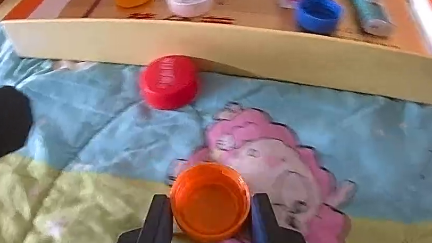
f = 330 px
How wide is the red cap @ (170,82) where the fingers would close on it (cm)? Digits only.

3.2

Find the distance between the tray @ (225,49) and the camera. In cm, please. Digits only.

16.6

Kindly provide the distance between the orange cap @ (210,200) and the red cap @ (170,82). In cm, please. Digits only.

6.7

